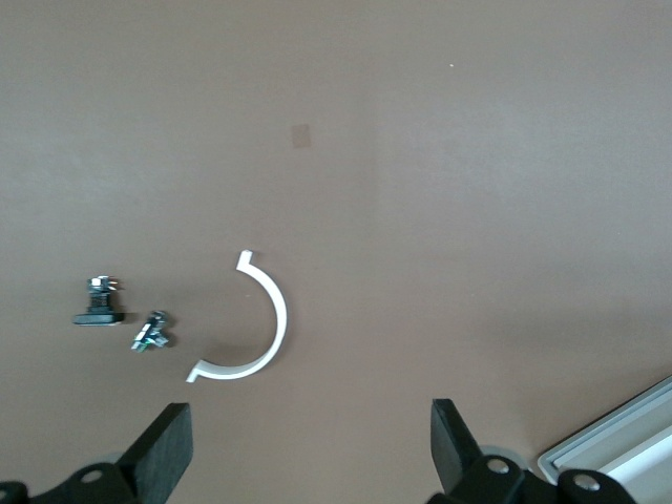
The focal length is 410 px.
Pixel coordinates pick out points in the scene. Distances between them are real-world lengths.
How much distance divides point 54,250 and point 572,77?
0.726 meters

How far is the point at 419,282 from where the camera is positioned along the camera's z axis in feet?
1.829

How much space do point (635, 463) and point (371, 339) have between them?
1.299 feet

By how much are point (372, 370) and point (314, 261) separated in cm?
17.3

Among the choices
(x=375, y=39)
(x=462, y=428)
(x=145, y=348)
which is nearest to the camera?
(x=462, y=428)

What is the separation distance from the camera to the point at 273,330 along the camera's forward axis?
563 millimetres

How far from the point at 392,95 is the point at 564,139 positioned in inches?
9.30

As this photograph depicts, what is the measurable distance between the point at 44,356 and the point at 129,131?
33.4 centimetres

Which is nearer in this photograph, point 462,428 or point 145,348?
point 462,428

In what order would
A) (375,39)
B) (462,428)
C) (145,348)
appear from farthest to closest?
(145,348)
(375,39)
(462,428)

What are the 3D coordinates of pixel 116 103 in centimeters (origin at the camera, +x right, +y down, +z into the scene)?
(-28.9, -19.8, 52.3)

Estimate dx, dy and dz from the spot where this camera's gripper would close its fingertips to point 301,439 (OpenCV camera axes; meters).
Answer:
(-0.044, 0.201, 0.420)

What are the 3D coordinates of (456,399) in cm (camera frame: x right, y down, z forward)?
(16.7, 20.4, 57.9)

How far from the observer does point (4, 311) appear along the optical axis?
0.554 m

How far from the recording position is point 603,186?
0.544m

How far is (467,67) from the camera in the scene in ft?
1.715

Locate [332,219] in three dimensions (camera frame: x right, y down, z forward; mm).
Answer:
(-9, -49, 545)

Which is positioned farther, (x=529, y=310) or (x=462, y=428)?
(x=529, y=310)

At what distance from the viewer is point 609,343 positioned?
0.571 metres

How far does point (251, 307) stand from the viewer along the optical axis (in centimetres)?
55.9

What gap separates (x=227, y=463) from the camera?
587mm

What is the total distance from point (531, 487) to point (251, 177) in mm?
493

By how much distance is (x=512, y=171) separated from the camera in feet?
1.772

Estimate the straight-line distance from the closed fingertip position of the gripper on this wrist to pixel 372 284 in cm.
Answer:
39.7

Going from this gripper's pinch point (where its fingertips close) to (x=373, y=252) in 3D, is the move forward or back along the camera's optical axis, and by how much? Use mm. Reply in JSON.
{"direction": "forward", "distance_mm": 387}

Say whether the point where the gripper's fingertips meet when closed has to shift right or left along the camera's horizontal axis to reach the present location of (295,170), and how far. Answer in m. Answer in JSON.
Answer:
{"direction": "left", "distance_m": 0.047}
